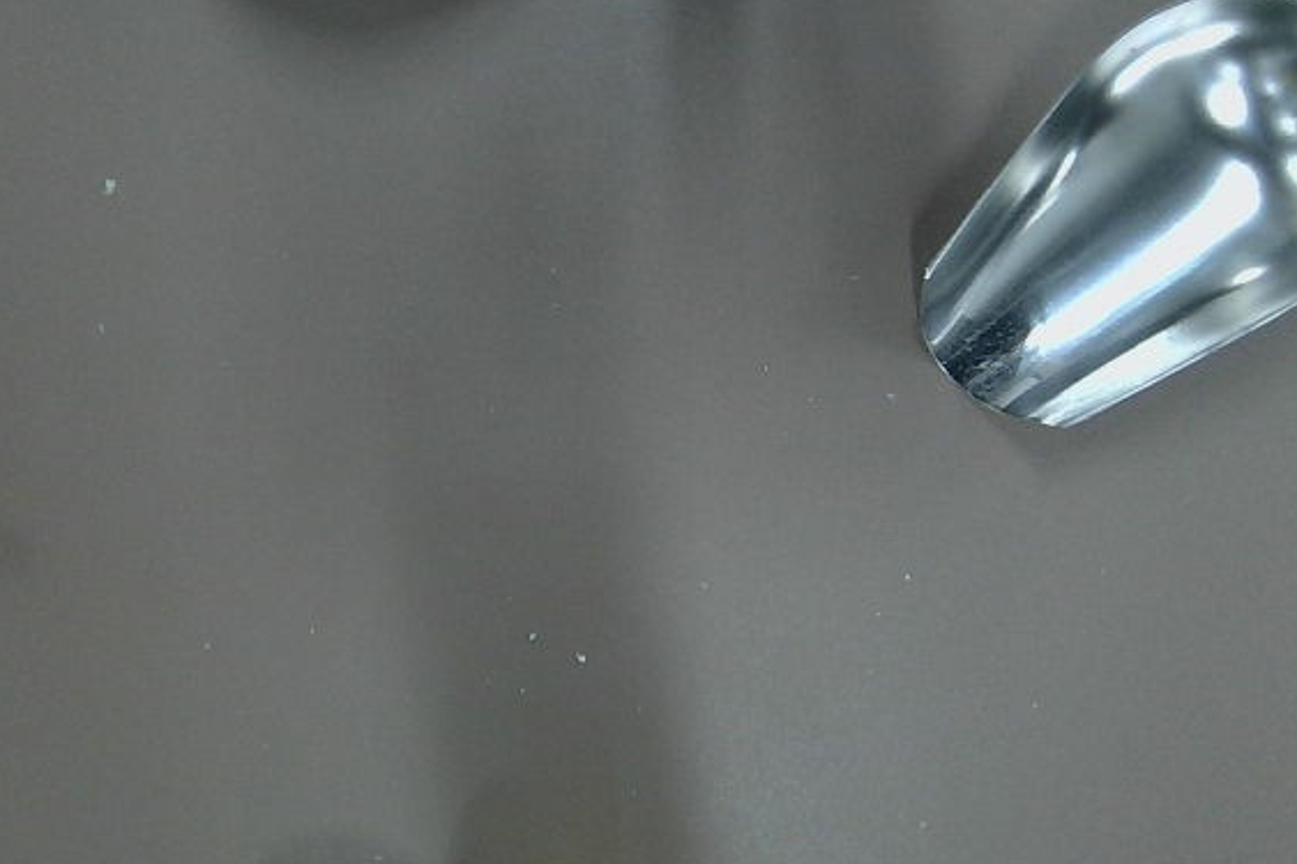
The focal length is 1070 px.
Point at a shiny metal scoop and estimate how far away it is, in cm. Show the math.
Position in the image: (1164, 217)
Endpoints: (1079, 79), (1223, 344)
Size in the image = sqrt((1223 - 1079)^2 + (344 - 79)^2) = 302 px
Real size: about 9.5 cm
Distance from the camera = focal length * real size / size in the image = 1070 * 9.5 / 302 = 33.7 cm
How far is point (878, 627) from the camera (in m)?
0.37
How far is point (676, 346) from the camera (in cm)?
37.4
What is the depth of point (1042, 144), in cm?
33.5
